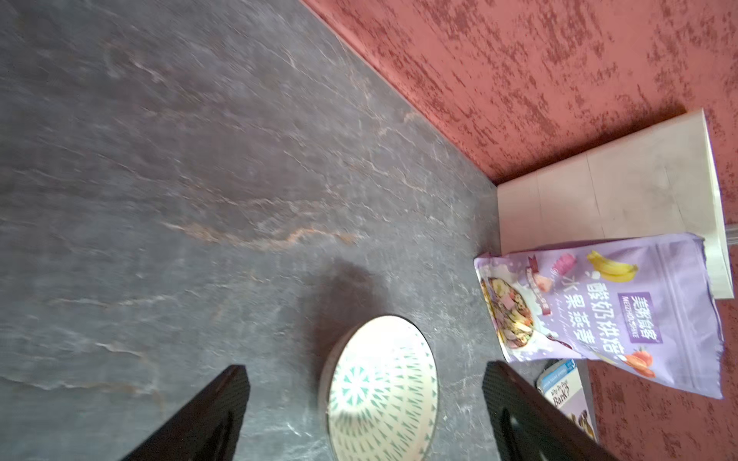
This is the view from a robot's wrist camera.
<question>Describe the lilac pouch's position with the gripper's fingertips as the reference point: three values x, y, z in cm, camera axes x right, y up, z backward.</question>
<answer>(28.9, -3.0, -20.3)</answer>
